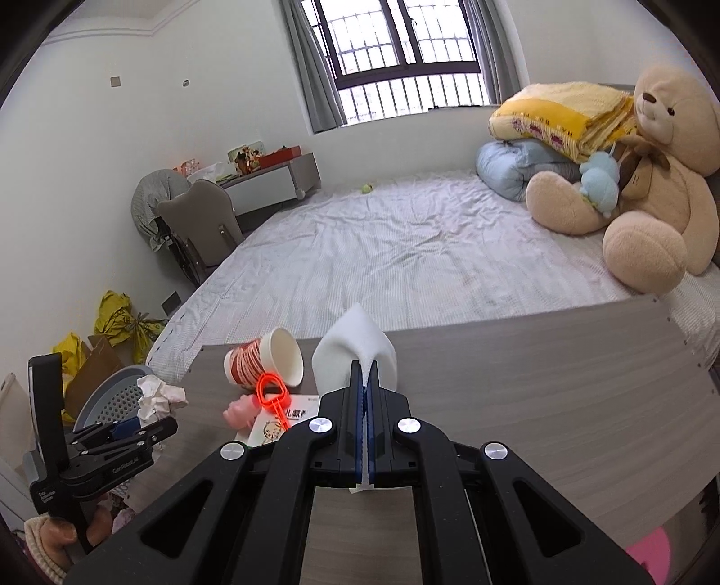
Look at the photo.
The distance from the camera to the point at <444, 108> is 133.1 cm.
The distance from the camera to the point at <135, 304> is 124.5 cm.
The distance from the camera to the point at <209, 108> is 134.8 cm.
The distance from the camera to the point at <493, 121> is 104.7 cm.
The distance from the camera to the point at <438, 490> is 5.2 cm.
